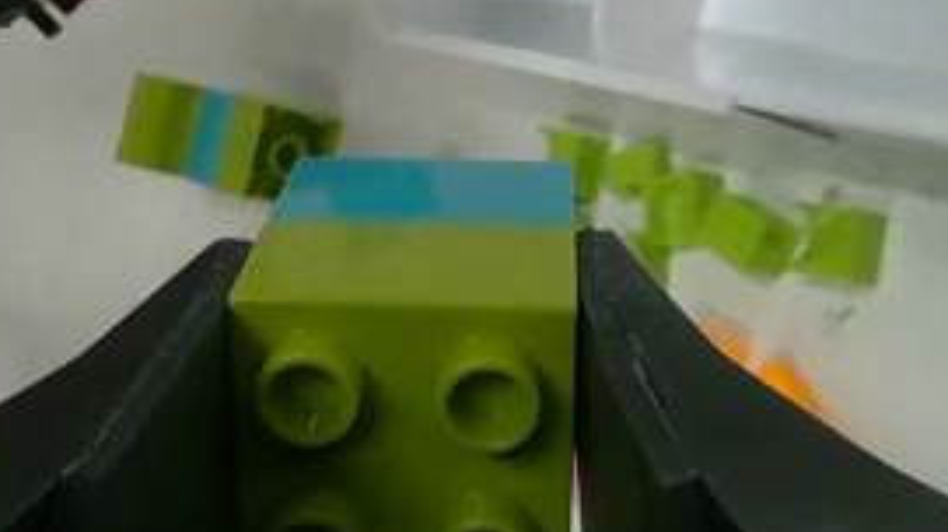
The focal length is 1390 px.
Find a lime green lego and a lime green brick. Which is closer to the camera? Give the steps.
Lime green lego: at (743, 232), depth: about 30.8 cm
Lime green brick: at (400, 348), depth: about 12.1 cm
Depths: 12.1 < 30.8
Answer: lime green brick
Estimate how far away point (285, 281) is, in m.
0.13
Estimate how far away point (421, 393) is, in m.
0.12
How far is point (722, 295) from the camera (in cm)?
32.6
